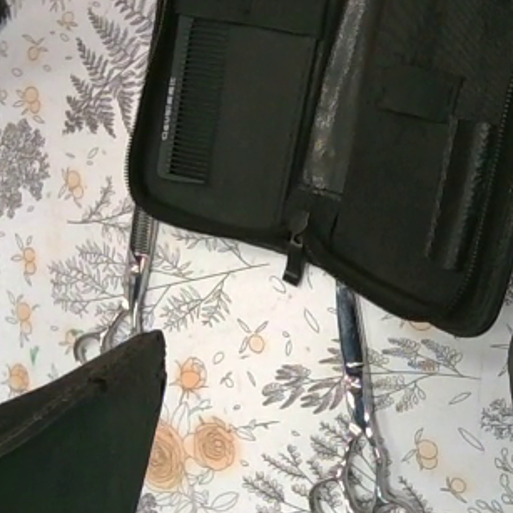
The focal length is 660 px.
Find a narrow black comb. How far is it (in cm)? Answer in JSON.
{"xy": [193, 111], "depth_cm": 31.9}
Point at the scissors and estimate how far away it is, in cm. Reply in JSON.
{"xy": [381, 505], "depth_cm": 30.6}
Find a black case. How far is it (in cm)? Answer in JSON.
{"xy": [370, 12], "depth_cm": 27.7}
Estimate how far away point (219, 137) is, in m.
0.319
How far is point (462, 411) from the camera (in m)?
0.287
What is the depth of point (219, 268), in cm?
33.7
